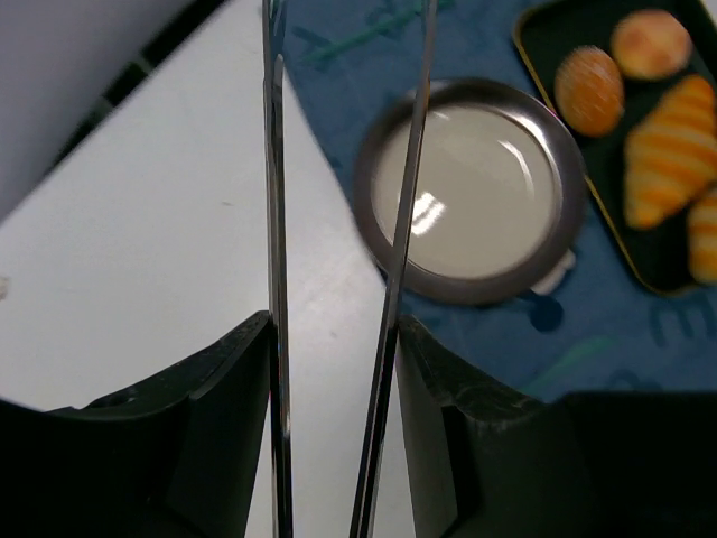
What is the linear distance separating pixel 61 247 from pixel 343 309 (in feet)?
1.040

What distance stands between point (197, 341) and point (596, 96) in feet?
1.487

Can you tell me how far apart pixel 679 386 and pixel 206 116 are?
54.9 centimetres

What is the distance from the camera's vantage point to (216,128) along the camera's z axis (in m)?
0.478

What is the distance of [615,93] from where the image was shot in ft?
1.323

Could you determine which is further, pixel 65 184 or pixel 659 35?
pixel 65 184

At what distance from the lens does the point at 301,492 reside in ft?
1.405

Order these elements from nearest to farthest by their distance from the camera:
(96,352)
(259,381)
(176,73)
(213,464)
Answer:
(213,464) → (259,381) → (96,352) → (176,73)

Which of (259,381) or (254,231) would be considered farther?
(254,231)

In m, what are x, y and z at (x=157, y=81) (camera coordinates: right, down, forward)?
(-0.217, -0.216, 0.490)

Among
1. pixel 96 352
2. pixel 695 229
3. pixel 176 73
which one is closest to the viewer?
pixel 695 229

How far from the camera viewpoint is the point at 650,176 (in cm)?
40.0

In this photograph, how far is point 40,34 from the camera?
401 mm

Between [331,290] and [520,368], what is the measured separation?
0.653 feet

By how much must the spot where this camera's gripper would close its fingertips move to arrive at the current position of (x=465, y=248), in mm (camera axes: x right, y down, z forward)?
(118, -41, 280)

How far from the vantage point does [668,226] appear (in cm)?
42.5

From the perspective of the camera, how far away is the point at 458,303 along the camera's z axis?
40.8cm

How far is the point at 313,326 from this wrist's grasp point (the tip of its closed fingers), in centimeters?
30.0

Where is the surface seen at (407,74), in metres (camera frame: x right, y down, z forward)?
(0.061, -0.211, 0.465)

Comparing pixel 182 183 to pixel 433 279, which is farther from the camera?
pixel 182 183

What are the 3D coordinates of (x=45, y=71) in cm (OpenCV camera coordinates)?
(-30.0, -19.9, 42.9)

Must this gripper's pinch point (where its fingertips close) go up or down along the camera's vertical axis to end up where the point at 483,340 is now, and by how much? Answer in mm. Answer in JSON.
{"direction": "down", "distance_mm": 48}

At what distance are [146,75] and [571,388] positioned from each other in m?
0.567

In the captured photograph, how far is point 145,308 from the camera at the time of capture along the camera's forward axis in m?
0.460

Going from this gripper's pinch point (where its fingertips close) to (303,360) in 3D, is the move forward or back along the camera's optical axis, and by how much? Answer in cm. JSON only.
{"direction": "forward", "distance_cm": 29.3}

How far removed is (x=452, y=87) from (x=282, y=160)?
187 mm

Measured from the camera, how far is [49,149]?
49.4 cm
